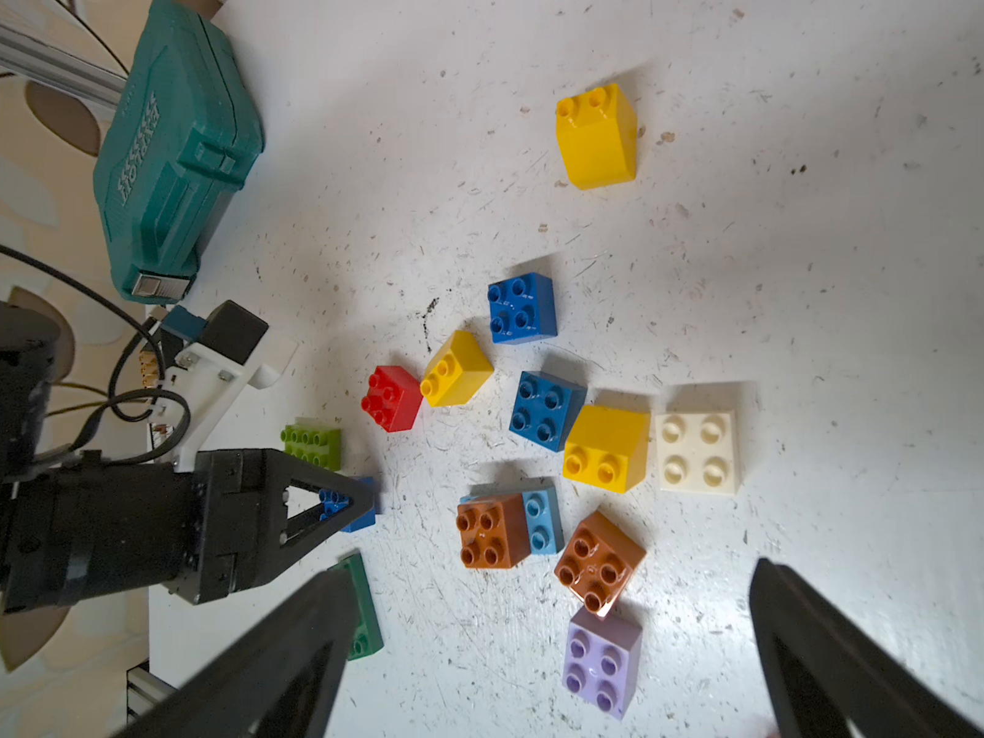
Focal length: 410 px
[request] The white lego brick at x=692, y=436 width?
[reply] ~3.2 cm
[request] Estimate the camera's range to the white lego brick at x=692, y=436.
[reply] ~17.7 cm
[request] distance from camera to the lilac brick at x=603, y=654?
[reply] ~19.2 cm
